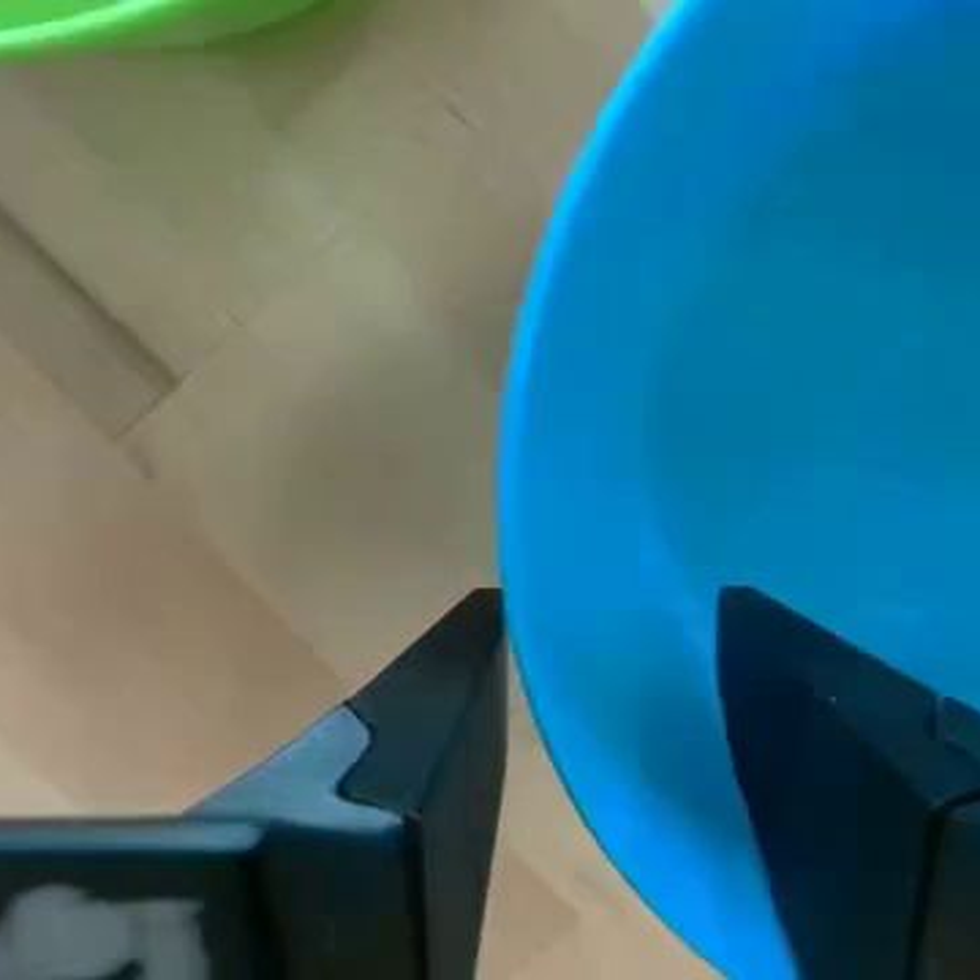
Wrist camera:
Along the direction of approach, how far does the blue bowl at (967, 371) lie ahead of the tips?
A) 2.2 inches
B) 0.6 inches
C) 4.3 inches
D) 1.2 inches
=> B
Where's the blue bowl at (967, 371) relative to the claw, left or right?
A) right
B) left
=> A
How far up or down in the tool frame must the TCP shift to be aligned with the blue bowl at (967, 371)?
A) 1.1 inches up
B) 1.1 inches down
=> A
